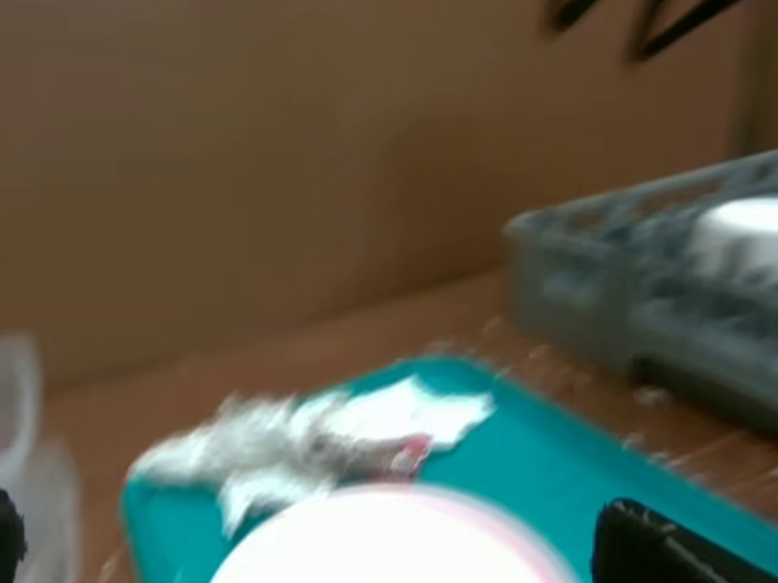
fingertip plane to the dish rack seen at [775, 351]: 265 mm
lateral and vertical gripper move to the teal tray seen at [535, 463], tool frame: 154 mm right and 201 mm down
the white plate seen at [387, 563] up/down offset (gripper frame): 200 mm down
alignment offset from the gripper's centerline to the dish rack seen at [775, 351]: 302 mm right and 123 mm down
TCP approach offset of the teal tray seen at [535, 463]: 250 mm
